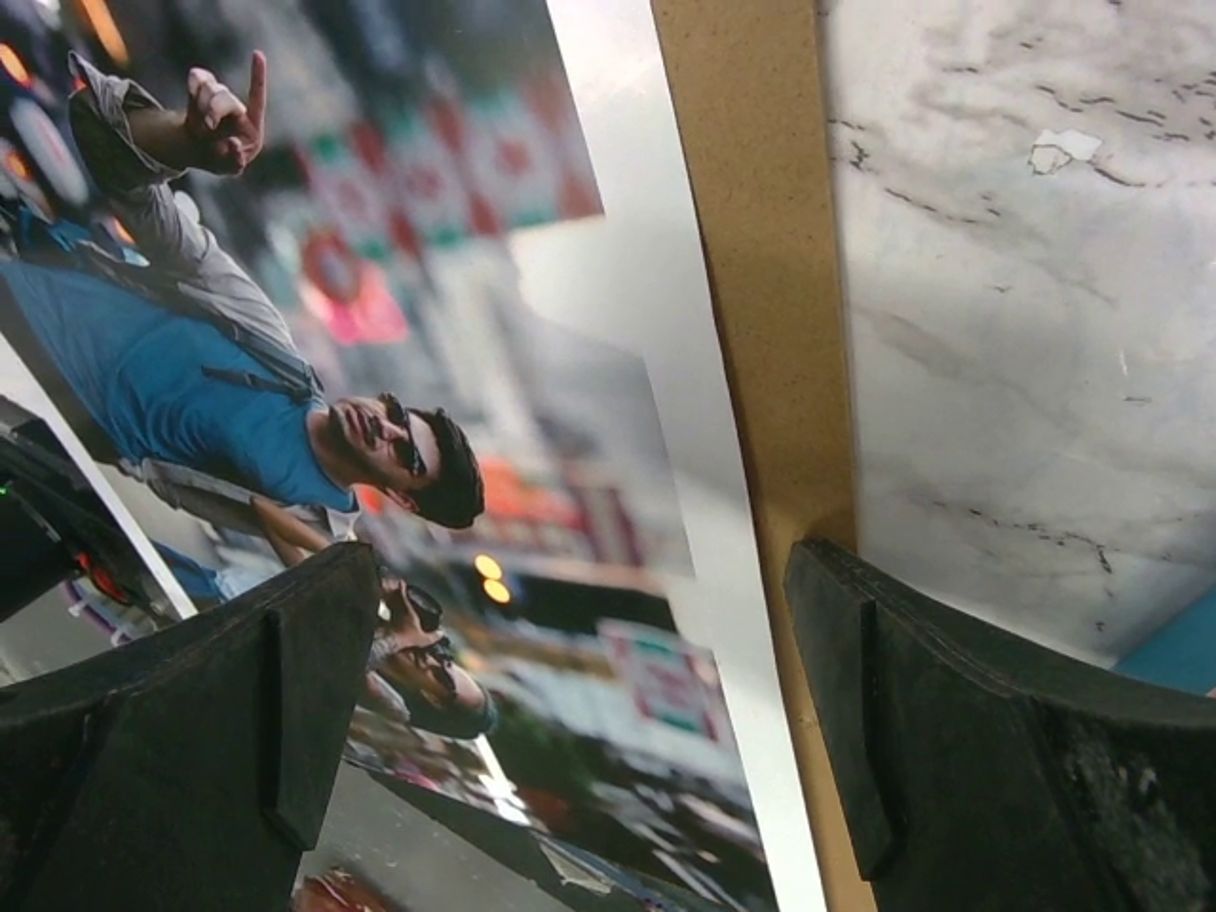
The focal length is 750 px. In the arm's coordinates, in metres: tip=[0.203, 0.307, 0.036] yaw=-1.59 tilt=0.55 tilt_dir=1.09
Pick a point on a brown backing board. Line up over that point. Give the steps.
Brown backing board: at (741, 57)
Spot straight below the gripper: (633, 496)
Error right in the image ≈ 0.017 m
Error up in the image ≈ 0.087 m
Image right, in the arm's axes = (cos(yaw), sin(yaw)) = (cos(-1.59), sin(-1.59)) = (-0.019, -1.000)
Image up, in the arm's axes = (-sin(yaw), cos(yaw)) = (1.000, -0.019)
Move = error right · image right + error up · image up = 0.017 · (-0.019, -1.000) + 0.087 · (1.000, -0.019) = (0.087, -0.019) m
Goal = tip + move = (0.203, 0.307) + (0.087, -0.019) = (0.290, 0.288) m
Length of the move = √(0.087² + (-0.019)²) = 0.089 m
Already lined up (within 0.02 m)? 0.089 ≥ 0.02, so no
